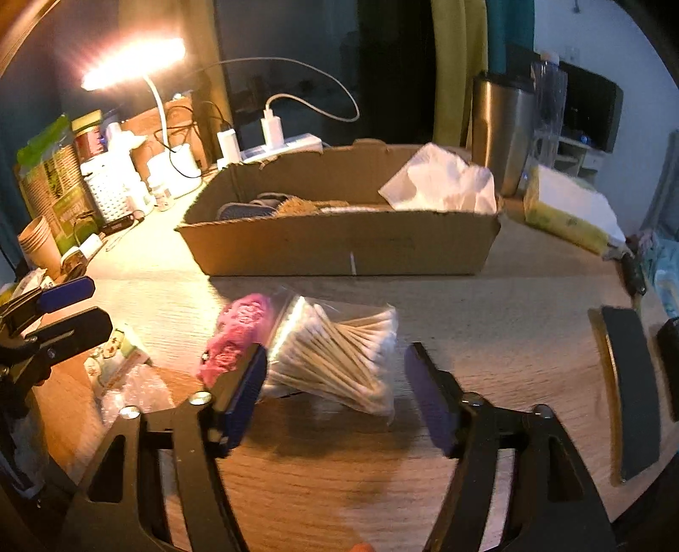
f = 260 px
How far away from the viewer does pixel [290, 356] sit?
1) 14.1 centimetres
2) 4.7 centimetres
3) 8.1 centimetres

1)

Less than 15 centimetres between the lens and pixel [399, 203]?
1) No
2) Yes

1)

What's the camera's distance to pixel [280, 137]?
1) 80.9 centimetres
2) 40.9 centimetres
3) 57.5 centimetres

2)

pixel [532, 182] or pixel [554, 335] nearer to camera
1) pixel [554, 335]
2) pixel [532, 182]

1)

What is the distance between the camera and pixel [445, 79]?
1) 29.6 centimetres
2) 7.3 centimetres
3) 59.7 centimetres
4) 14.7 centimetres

3)

